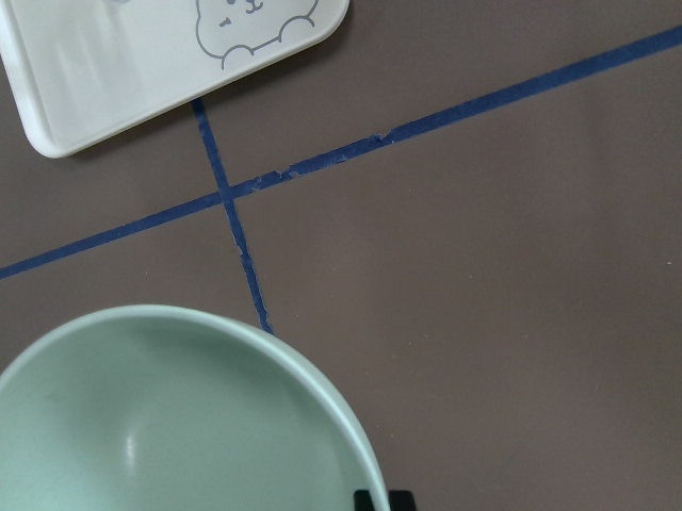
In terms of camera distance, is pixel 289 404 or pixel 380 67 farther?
pixel 380 67

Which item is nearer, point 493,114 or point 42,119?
point 493,114

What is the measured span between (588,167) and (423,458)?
0.762 ft

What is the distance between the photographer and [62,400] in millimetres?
181

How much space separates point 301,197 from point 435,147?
0.341ft

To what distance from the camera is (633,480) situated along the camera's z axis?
31.8 cm

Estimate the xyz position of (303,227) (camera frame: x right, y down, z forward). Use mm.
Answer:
(-29, -20, 369)

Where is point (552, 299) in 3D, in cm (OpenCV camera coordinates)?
(13.5, 3.0, 31.8)

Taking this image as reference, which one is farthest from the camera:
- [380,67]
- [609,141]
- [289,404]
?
[380,67]

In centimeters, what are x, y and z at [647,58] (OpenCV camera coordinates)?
(17.4, -11.2, 27.9)

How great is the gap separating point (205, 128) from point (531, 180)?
242 millimetres

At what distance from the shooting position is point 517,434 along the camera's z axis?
339 mm

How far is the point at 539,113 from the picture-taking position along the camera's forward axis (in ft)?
0.993

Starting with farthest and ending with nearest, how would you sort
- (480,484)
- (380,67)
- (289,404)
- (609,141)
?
(480,484), (380,67), (609,141), (289,404)

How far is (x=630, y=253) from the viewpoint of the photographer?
0.298 metres

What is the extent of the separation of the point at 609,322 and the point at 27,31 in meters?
0.514

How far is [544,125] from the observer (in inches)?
11.93

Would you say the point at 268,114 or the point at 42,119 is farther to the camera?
the point at 42,119

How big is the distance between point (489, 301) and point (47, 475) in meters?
0.261

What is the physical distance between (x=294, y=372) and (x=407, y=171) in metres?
0.201

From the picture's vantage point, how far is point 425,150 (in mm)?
329

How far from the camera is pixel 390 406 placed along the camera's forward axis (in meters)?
0.368

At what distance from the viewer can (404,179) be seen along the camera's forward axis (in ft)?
1.107
